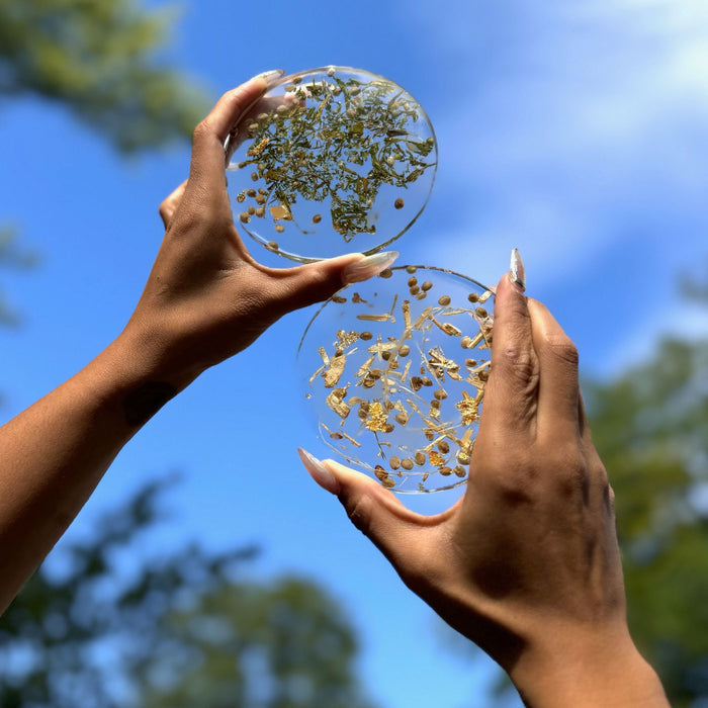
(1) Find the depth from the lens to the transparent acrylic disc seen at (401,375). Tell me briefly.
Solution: It's about 20.8 inches away.
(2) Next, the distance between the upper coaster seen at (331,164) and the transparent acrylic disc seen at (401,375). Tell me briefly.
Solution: Somewhere around 3.9 inches.
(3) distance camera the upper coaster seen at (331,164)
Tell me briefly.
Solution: About 21.2 inches.
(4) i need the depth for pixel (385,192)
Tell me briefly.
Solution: I'd estimate 21.6 inches.
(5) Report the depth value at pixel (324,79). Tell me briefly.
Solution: I'd estimate 21.6 inches.
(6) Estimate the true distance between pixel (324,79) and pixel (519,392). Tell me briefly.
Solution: approx 7.6 inches
